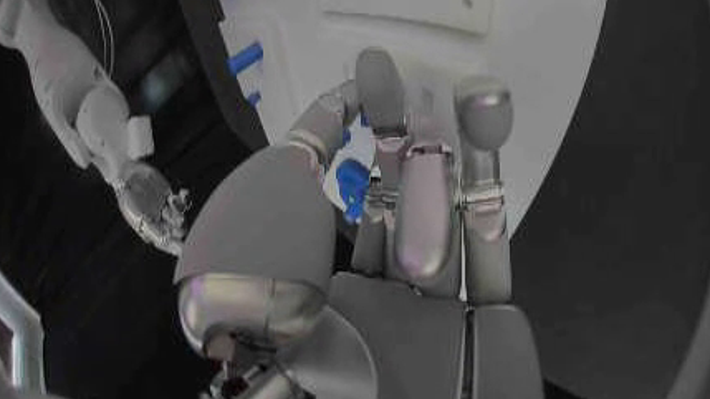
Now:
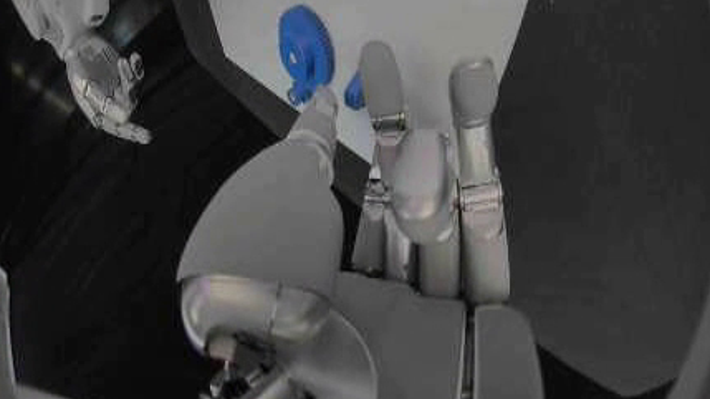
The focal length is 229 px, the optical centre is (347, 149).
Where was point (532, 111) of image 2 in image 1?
[539, 256]
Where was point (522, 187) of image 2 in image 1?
[533, 293]
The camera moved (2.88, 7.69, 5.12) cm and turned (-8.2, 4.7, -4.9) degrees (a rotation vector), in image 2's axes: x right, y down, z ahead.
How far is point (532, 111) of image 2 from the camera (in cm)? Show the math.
In image 1: (539, 256)
Lens distortion: too large to triangulate
Depth by eye ≈ 10.6 cm
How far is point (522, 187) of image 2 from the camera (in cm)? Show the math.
In image 1: (533, 293)
Lens distortion: too large to triangulate
Depth by eye ≈ 13.4 cm
